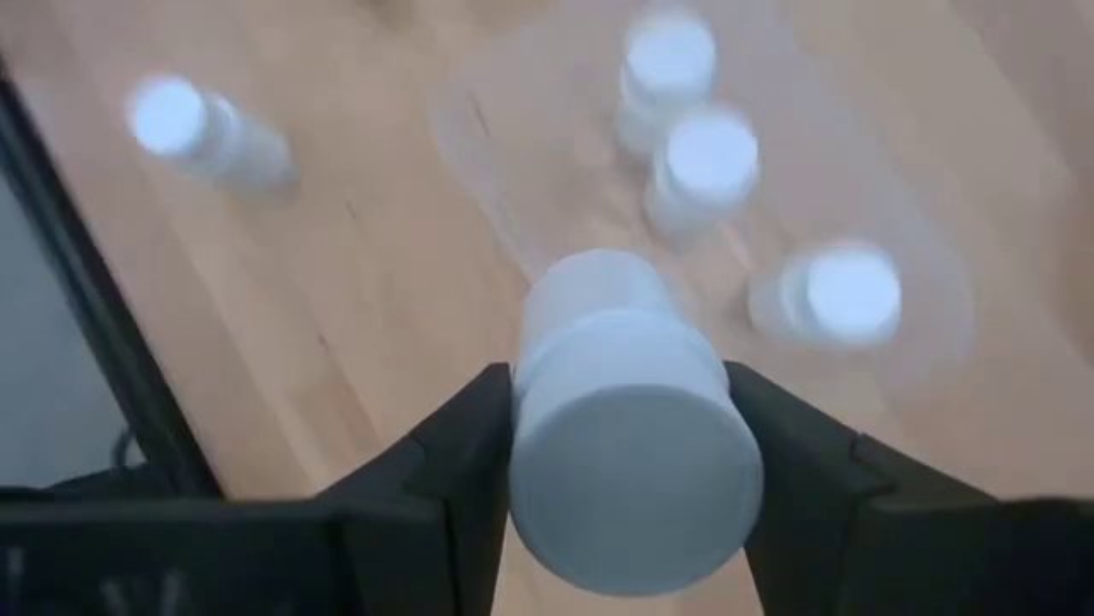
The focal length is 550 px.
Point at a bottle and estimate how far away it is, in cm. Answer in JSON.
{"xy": [192, 129], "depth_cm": 24.4}
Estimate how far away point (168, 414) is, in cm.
31.4
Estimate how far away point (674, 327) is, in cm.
9.3
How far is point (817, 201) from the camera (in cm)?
28.6
